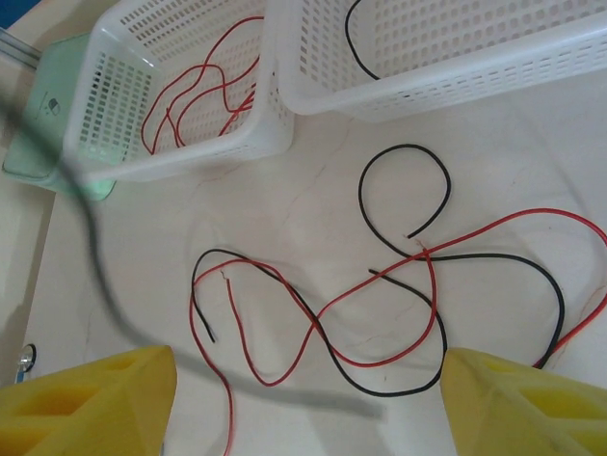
does the spot at column 381, row 135 sit closer to the lens than the spot at column 405, row 92 does
No
Let me know the depth of the spot at column 458, row 226. Measure in centimeters.
31.4 cm
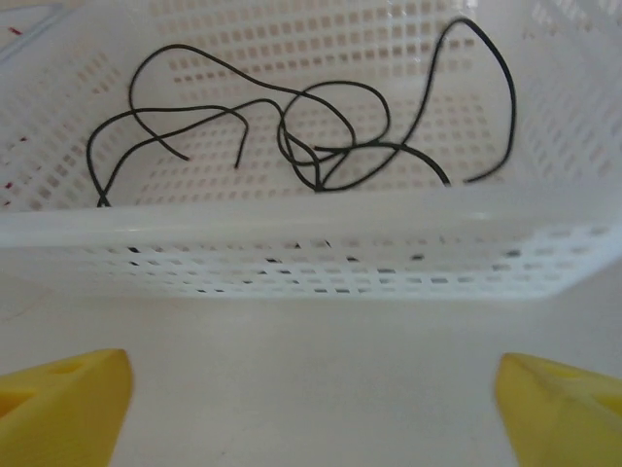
does the spot at column 482, row 34 sit closer to the lens than the spot at column 21, row 260 does
No
Let me know the depth of the spot at column 498, row 252. Measure in centimeters.
12.7 cm
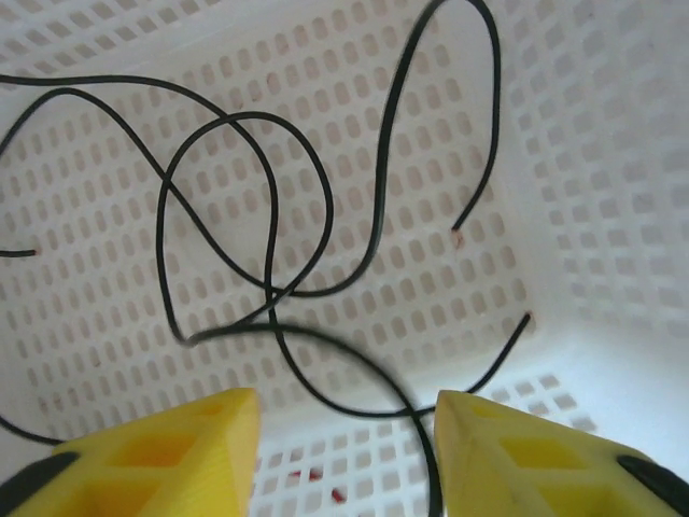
does the spot at column 538, row 425 sit closer to the lens than the spot at column 312, row 460 does
Yes
Let me know the depth of the spot at column 141, row 243. Measure in centimeters.
20.7 cm
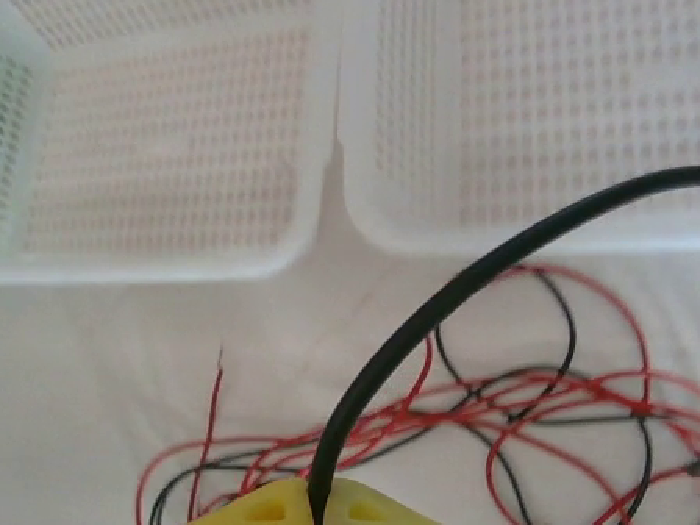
Let me know the depth of the spot at column 410, row 394. Measure in centimeters.
38.1 cm
